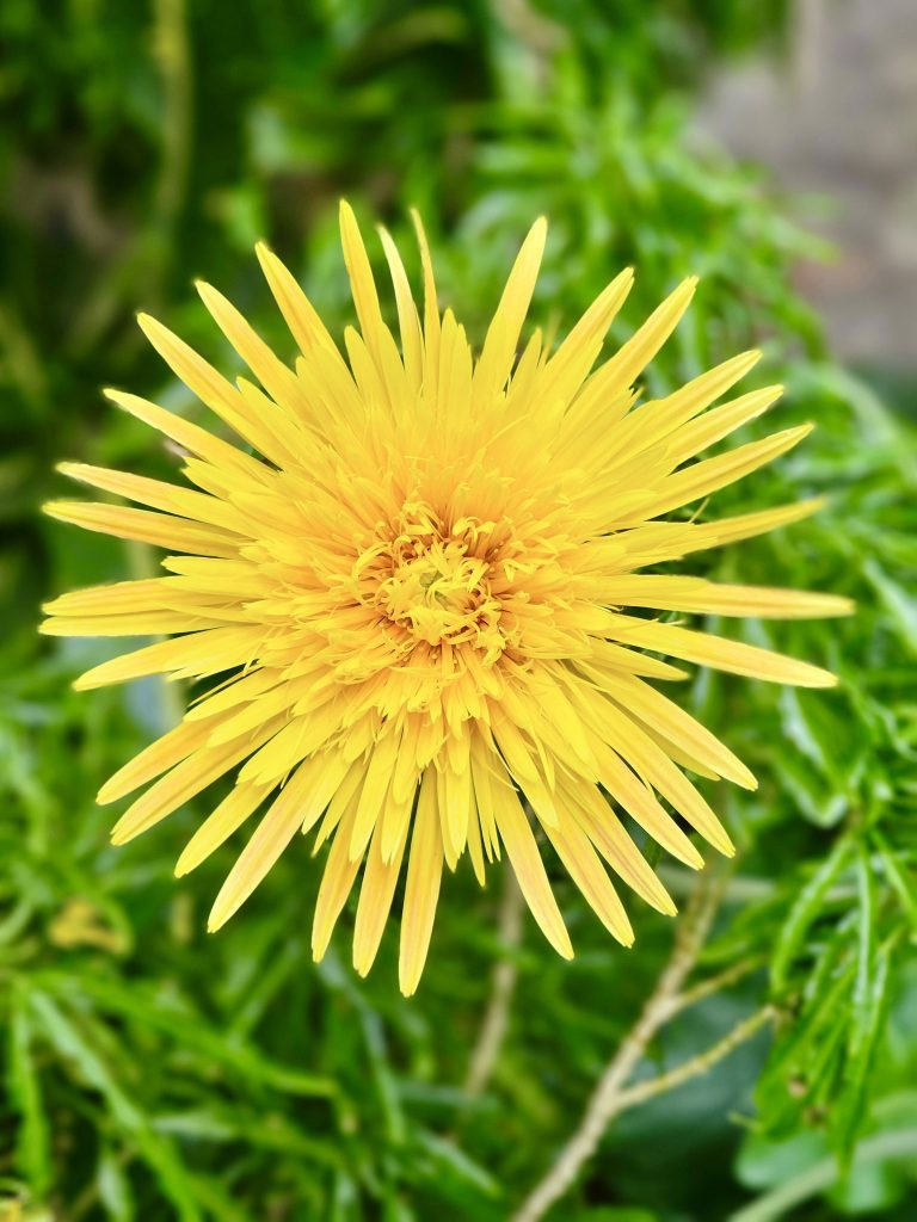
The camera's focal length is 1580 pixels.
the surface at x=16, y=309 farther than the central disc florets seen at x=436, y=580 by: 8.1 centimeters
the thin branch seen at x=497, y=991 farther than the dandelion flower head seen at x=436, y=602 by: 3.8 centimeters
the surface at x=53, y=25 farther than the surface at x=584, y=825 by: 7.8 centimeters
